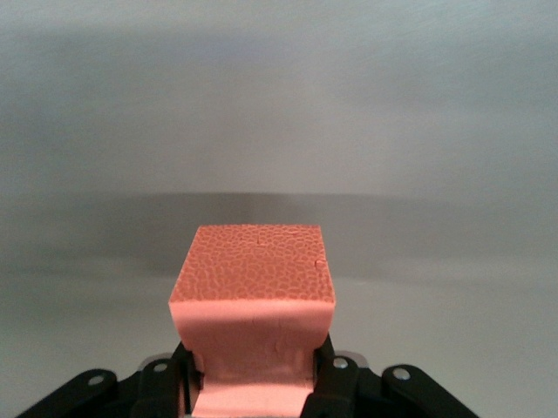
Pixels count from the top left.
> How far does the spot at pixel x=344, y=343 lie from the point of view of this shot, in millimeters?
approx. 294 mm
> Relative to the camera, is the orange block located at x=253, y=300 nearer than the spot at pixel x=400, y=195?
yep
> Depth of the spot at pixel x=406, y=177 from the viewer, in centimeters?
approx. 22.0 cm
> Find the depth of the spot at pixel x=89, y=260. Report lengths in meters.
approx. 0.249 m
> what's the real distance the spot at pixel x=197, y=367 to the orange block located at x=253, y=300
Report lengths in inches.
approx. 1.5 in
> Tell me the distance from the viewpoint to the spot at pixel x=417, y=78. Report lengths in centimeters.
approx. 19.1 cm
